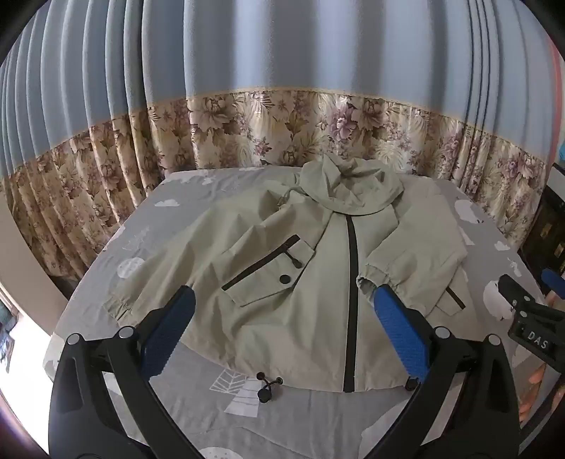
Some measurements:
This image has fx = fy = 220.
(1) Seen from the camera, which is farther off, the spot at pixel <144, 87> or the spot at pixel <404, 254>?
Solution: The spot at pixel <144, 87>
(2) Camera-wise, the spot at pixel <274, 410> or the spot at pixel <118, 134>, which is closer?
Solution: The spot at pixel <274, 410>
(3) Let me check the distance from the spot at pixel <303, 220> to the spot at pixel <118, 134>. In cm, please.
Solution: 72 centimeters
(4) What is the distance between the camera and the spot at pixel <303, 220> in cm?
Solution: 37 centimeters
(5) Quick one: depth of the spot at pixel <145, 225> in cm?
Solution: 44 centimeters
